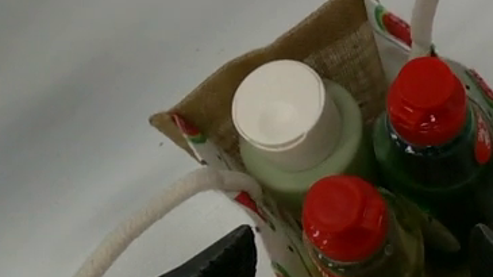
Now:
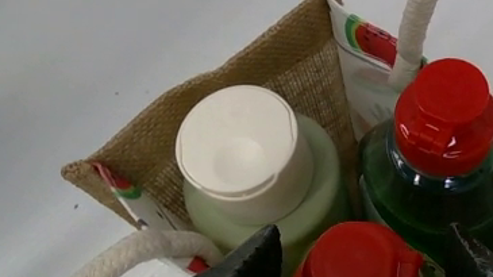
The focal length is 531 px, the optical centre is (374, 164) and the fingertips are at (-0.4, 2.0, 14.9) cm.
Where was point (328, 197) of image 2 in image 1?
[351, 152]
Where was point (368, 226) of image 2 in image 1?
[351, 178]
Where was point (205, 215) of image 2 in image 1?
[252, 160]
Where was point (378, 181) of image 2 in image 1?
[383, 145]
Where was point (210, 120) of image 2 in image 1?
[258, 88]
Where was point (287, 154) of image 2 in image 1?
[314, 118]
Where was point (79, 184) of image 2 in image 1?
[161, 129]
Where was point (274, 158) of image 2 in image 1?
[305, 120]
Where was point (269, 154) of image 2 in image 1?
[301, 117]
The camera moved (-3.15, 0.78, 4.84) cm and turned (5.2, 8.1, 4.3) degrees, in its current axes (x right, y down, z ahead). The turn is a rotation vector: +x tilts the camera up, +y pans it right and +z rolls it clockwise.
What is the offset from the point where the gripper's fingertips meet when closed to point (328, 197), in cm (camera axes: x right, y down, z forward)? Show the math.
Same point in image 1: (351, 152)
Lens distortion: small
Corrected for the turn = (351, 152) rotated by (-5.2, -8.1, -4.3) degrees = (276, 205)
Shift in x = 276 - 328 = -52 px
Pixels from centre = 276 - 374 = -98 px
Depth = (focal length * move right - pixels from centre * move ahead) / shift = (531 * (-3.15) - (-98) * 4.84) / (-52) = (-1672.65 - (-474.32)) / (-52) = -1198.33 / (-52) = 23.0 cm
Right of the camera = (x - centre x) * depth / focal length = (328 - 374) * 23.0 / 531 = -2.0 cm
Down from the camera = (y - centre y) * depth / focal length = (197 - 164) * 23.0 / 531 = 1.4 cm
Offset = (right, down, depth) - fingertips = (-2.0, 1.4, 23.0) - (-0.4, 2.0, 14.9) = (-1.6, -0.6, 8.1) cm
Would the fingertips close on that exact spot? no
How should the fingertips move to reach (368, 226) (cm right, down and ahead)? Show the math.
Same point in image 1: (351, 178)
Lens distortion: small
Corrected for the turn = (351, 178) rotated by (-5.2, -8.1, -4.3) degrees = (277, 232)
Shift in x = 277 - 368 = -91 px
Pixels from centre = 277 - 374 = -97 px
Depth = (focal length * move right - pixels from centre * move ahead) / shift = (531 * (-3.15) - (-97) * 4.84) / (-91) = (-1672.65 - (-469.48)) / (-91) = -1203.17 / (-91) = 13.2 cm
Right of the camera = (x - centre x) * depth / focal length = (368 - 374) * 13.2 / 531 = -0.1 cm
Down from the camera = (y - centre y) * depth / focal length = (226 - 164) * 13.2 / 531 = 1.5 cm
Offset = (right, down, depth) - fingertips = (-0.1, 1.5, 13.2) - (-0.4, 2.0, 14.9) = (0.3, -0.5, -1.7) cm
Would the fingertips close on that exact spot? maybe
